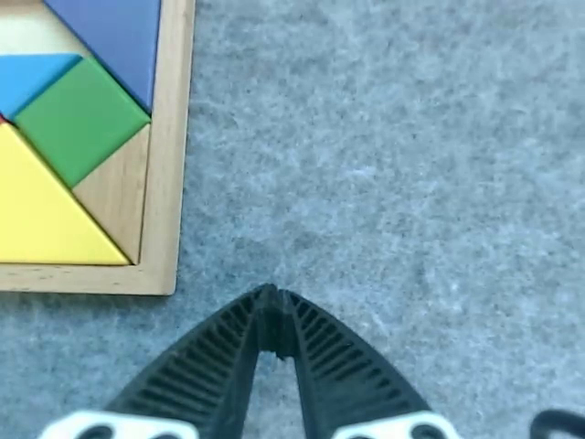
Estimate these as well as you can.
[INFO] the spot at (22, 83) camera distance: 14.5 centimeters
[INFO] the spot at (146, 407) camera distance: 8.2 centimeters
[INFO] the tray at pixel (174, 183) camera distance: 14.1 centimeters
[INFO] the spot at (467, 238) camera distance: 13.9 centimeters
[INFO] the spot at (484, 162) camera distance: 14.3 centimeters
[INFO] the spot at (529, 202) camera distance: 14.0 centimeters
